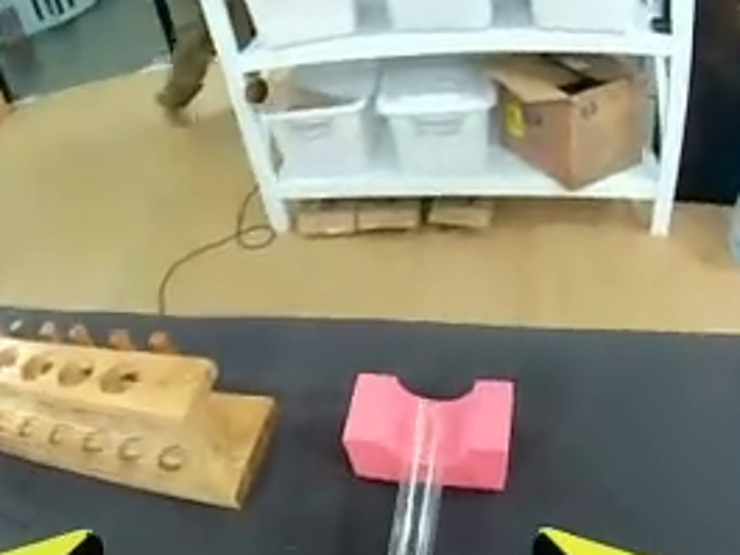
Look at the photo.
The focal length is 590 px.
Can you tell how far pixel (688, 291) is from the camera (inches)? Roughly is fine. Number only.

53

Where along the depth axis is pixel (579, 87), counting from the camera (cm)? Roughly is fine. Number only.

137

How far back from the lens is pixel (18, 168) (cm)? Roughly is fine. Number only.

272

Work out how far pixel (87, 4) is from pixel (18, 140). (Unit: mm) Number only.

988

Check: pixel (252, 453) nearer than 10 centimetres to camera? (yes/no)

no

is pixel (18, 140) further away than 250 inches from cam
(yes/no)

no

